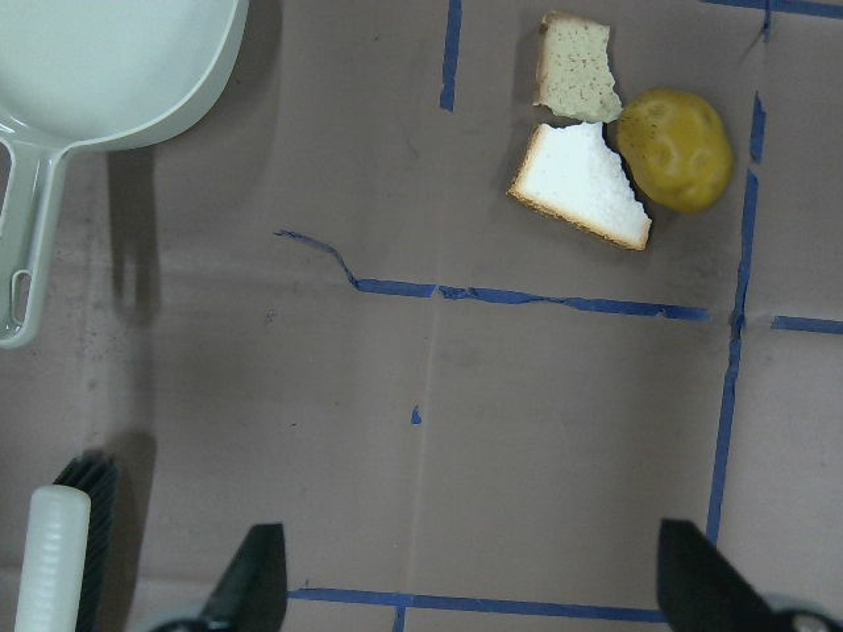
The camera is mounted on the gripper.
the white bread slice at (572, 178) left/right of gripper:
Right.
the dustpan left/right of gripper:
Left.
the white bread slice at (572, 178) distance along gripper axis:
300 millimetres.
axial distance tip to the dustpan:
305 millimetres.
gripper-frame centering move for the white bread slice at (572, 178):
94 millimetres right, then 125 millimetres up.
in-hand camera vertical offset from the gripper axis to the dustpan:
200 millimetres up.
